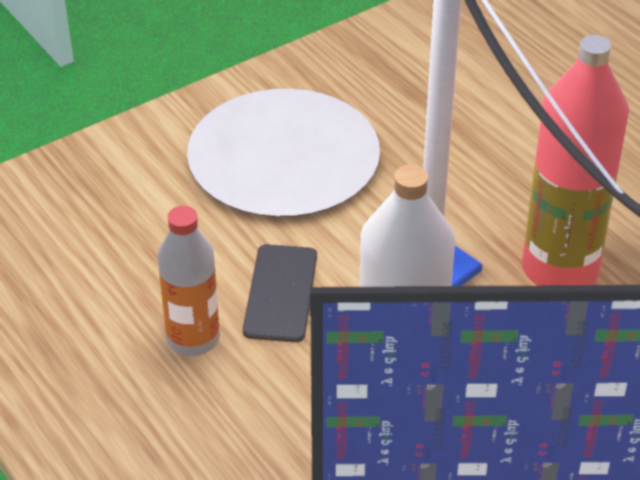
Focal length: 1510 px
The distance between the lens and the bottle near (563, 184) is 1.6 metres.
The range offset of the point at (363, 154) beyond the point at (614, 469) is 0.6 metres.
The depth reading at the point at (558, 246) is 1.6 metres.
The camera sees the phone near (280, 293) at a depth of 1.7 metres.
